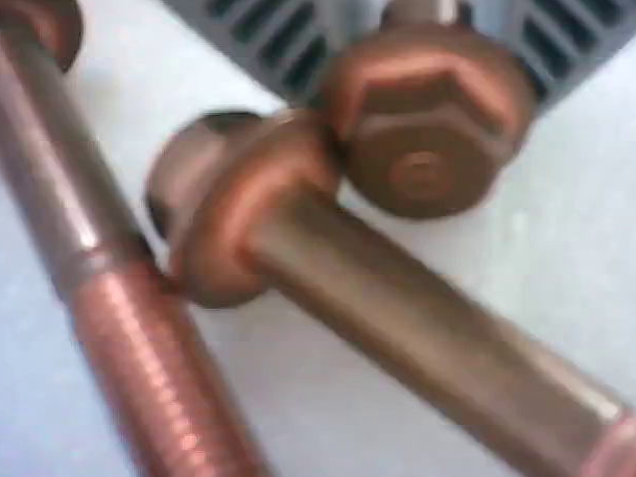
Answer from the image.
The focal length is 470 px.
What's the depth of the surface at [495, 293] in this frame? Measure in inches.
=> The surface at [495, 293] sits about 5.4 inches away.
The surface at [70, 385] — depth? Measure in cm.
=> Around 15.3 centimetres.
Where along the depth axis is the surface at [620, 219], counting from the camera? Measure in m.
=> It's roughly 0.125 metres from the lens.
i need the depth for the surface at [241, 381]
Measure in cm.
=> Around 15.4 centimetres.
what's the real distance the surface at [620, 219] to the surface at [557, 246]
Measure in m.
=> About 0.017 metres apart.
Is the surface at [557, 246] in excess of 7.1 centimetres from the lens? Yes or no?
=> yes
